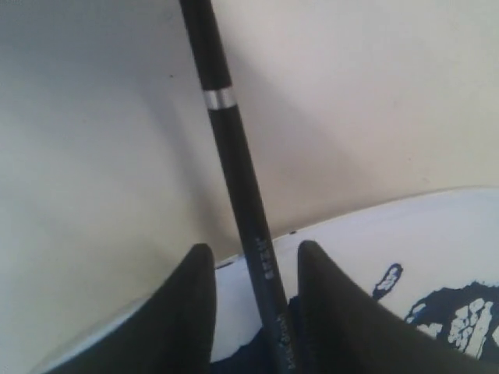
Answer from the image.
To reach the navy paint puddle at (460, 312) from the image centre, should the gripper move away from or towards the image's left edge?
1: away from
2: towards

1

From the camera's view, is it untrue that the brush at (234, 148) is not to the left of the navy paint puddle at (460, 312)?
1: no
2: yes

2

